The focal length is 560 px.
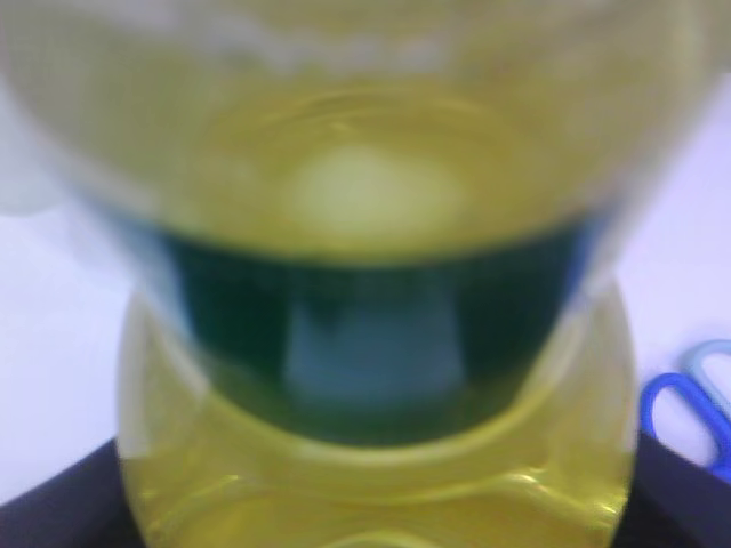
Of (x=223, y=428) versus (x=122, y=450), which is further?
(x=223, y=428)

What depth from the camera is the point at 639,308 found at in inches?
7.93

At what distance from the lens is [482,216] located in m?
0.226

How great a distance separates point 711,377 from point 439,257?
0.101 metres

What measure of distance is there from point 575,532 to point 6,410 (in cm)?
19.3

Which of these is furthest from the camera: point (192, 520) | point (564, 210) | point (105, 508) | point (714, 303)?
point (564, 210)

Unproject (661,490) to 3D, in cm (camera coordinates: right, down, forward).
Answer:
(3.8, 3.0, 7.3)

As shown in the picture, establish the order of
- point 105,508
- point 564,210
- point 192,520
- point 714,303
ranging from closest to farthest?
1. point 105,508
2. point 192,520
3. point 714,303
4. point 564,210

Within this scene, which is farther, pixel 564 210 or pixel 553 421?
pixel 564 210

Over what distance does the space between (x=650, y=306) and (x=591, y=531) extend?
5.33 inches

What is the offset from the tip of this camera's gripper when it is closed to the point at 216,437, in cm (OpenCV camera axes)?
(-3.1, 0.3, -1.3)

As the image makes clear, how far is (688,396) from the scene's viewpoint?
7.35 inches

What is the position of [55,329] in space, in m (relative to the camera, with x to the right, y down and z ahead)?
(-0.115, 0.027, 0.209)

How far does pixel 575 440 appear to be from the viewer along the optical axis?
92mm

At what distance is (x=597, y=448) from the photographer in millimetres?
86

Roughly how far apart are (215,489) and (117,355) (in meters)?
0.115

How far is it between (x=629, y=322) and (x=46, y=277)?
0.217 m

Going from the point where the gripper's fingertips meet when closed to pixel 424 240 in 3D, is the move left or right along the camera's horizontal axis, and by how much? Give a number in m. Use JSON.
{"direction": "right", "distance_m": 0.021}

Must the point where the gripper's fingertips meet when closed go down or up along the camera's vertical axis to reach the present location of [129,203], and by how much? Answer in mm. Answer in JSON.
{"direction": "up", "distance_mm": 53}

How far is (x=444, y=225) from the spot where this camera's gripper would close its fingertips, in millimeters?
117

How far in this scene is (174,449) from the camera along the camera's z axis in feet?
0.290

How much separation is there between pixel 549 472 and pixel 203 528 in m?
0.063

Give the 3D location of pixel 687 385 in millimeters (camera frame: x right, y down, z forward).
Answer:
(106, 43, 187)

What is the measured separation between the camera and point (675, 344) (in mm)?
196

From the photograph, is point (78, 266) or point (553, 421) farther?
point (78, 266)

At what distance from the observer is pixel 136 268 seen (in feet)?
0.722

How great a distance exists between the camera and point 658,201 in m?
0.219
